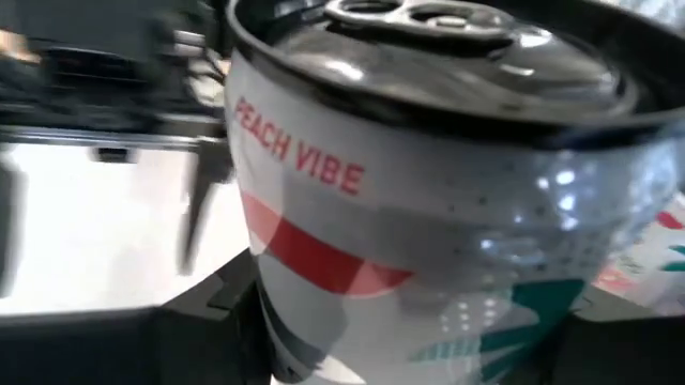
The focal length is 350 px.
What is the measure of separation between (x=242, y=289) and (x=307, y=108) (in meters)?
0.038

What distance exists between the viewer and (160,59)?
0.161 metres

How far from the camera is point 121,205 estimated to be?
32.2 centimetres

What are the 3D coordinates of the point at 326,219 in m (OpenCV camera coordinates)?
(-0.002, 0.005, 0.061)

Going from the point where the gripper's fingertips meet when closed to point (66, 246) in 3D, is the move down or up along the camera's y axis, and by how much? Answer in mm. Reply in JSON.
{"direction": "down", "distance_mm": 24}

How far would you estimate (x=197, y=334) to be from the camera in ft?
0.157

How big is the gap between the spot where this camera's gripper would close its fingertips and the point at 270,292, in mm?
45

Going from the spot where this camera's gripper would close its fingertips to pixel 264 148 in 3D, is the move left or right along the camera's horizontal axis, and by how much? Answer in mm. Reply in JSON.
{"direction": "left", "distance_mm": 24}

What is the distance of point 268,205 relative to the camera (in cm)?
6.5

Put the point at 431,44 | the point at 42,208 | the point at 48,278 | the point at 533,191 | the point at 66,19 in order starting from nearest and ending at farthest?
the point at 533,191 → the point at 431,44 → the point at 66,19 → the point at 48,278 → the point at 42,208

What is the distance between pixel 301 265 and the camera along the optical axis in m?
0.066

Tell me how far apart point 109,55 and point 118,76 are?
0.058ft

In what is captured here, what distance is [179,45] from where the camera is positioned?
165 millimetres

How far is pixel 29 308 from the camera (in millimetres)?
233

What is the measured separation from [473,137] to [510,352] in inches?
1.74

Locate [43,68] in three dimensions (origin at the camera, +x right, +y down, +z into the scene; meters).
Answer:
(-0.135, -0.057, 0.156)

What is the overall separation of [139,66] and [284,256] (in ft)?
0.472

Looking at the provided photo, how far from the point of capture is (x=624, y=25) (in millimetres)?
96

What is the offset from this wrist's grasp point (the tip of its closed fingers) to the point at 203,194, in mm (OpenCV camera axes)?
(-97, -18, 110)

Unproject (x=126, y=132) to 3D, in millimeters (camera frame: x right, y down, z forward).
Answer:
(-121, -35, 194)

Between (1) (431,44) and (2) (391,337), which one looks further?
(1) (431,44)

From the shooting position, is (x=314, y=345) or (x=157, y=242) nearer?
(x=314, y=345)

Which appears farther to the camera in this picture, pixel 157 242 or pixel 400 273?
pixel 157 242

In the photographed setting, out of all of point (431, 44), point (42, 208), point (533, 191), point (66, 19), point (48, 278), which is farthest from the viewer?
point (42, 208)

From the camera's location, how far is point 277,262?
6.9cm

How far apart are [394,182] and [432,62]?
4.7 centimetres
